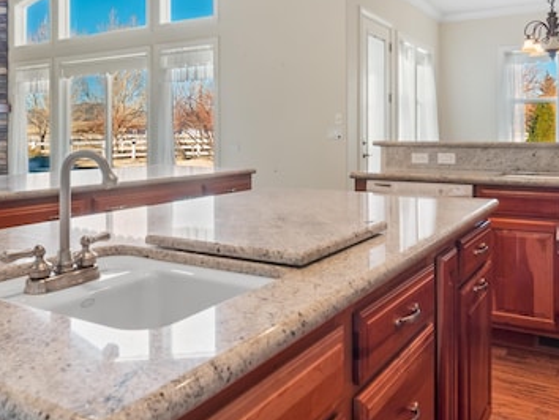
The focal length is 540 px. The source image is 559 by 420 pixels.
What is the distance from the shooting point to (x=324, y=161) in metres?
4.75

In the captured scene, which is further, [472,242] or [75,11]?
[75,11]

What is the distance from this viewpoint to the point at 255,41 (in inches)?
198

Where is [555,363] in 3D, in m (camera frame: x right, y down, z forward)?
(1.43, 0.78, 3.01)

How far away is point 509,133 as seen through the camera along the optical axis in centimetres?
674

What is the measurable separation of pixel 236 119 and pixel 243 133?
0.17 meters

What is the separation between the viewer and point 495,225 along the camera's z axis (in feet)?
10.00

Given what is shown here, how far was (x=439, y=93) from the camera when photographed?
7.04 m

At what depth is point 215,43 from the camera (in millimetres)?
5302

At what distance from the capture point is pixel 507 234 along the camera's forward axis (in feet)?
9.95

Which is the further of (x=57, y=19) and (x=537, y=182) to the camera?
(x=57, y=19)

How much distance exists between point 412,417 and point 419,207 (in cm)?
72

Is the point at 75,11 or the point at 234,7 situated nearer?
the point at 234,7

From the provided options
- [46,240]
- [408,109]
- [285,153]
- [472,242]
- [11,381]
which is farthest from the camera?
[408,109]

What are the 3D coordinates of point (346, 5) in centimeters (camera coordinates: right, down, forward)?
(57, -174, 447)

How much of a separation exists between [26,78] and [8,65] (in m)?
0.41

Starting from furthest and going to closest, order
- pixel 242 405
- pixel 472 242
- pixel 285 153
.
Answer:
1. pixel 285 153
2. pixel 472 242
3. pixel 242 405

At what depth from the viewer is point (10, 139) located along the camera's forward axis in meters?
7.37

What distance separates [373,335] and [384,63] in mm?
4626

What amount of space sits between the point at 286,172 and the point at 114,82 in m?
2.69

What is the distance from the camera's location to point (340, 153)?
183 inches

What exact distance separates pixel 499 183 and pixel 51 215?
7.73ft

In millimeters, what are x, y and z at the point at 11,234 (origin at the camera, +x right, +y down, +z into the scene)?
(-706, 61, 1425)
